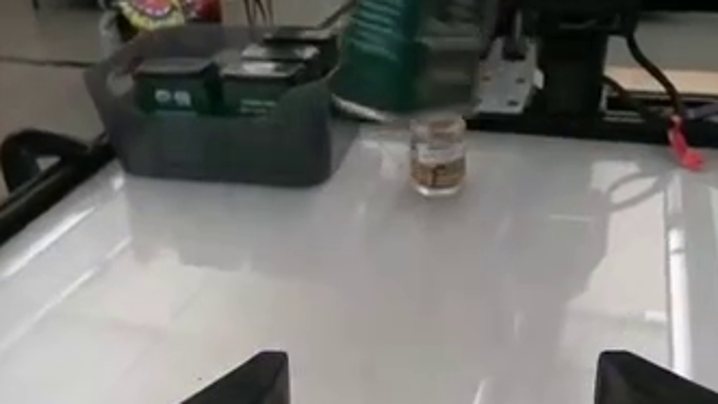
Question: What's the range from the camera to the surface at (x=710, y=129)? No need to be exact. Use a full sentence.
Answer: From the viewpoint of this photo, the surface at (x=710, y=129) is 56 cm away.

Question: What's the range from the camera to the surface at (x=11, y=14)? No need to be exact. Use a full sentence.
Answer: From the viewpoint of this photo, the surface at (x=11, y=14) is 446 cm away.

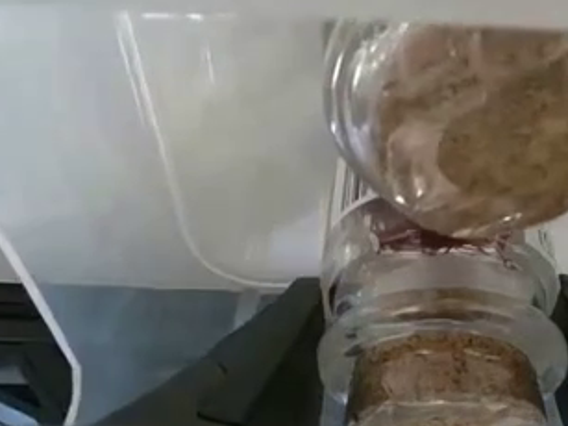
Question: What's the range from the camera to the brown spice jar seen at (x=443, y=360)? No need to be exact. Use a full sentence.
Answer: From the viewpoint of this photo, the brown spice jar seen at (x=443, y=360) is 8 cm away.

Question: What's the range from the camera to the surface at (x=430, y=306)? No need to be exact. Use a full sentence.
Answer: From the viewpoint of this photo, the surface at (x=430, y=306) is 8 cm away.

